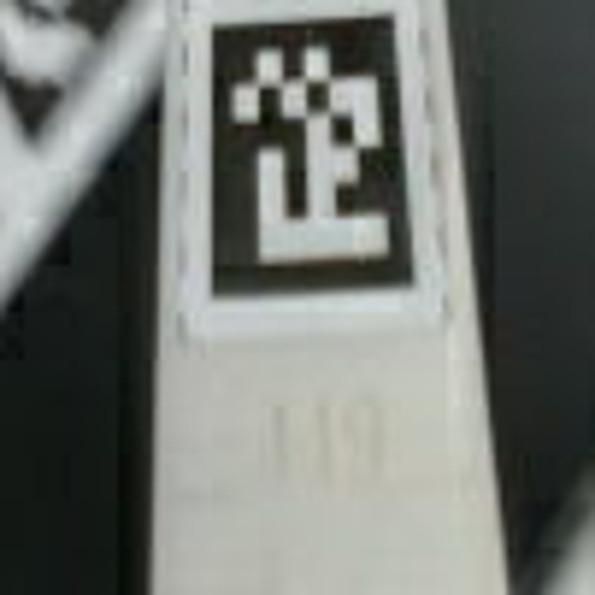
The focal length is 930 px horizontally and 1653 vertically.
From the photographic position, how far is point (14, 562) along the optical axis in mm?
249

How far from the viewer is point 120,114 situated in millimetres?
263

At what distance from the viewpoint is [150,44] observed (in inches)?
10.45

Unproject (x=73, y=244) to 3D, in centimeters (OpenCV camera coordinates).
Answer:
(-6.3, -0.8, 25.9)

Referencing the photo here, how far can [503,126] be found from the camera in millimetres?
263

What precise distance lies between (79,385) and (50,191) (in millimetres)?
33

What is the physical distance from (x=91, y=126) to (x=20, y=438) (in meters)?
0.053

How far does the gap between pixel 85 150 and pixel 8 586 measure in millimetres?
70

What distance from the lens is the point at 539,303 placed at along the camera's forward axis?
25.7 cm

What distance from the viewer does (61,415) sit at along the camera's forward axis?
0.253 metres

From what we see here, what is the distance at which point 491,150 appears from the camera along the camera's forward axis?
0.262 meters

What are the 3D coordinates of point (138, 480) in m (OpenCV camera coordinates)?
(-0.043, 0.028, 0.252)

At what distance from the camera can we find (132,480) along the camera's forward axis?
25.2 centimetres

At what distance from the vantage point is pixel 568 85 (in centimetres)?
26.5

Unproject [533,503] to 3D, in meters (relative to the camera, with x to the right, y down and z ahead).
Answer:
(0.063, 0.031, 0.251)
